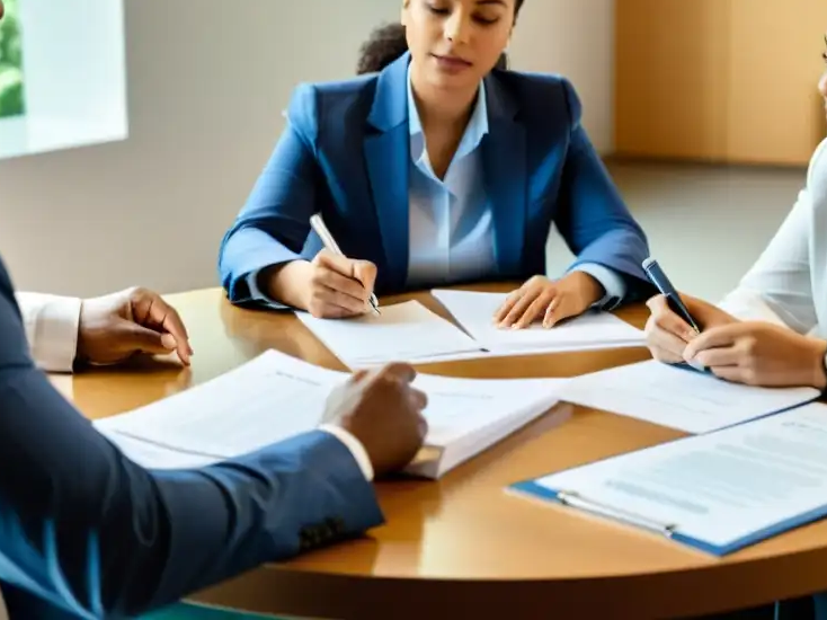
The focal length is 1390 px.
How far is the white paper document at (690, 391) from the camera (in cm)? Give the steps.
Opposite edges: (561, 398), (819, 391)
Real span ≈ 30.6 cm
Span in the image = √((819 − 561)² + (398 − 391)²) = 258 px
Depth = focal length × real span ÷ span in the image = 1390 × 30.6 ÷ 258 = 164.9 cm
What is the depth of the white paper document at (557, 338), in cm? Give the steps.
Opposite edges: (455, 320), (644, 334)
Real span ≈ 26.8 cm
Span in the image = √((644 − 455)² + (334 − 320)²) = 190 px
Depth = focal length × real span ÷ span in the image = 1390 × 26.8 ÷ 190 = 196.1 cm
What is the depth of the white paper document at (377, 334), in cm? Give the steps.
Opposite edges: (296, 313), (482, 351)
Real span ≈ 26.2 cm
Span in the image = √((482 − 296)² + (351 − 313)²) = 190 px
Depth = focal length × real span ÷ span in the image = 1390 × 26.2 ÷ 190 = 191.7 cm
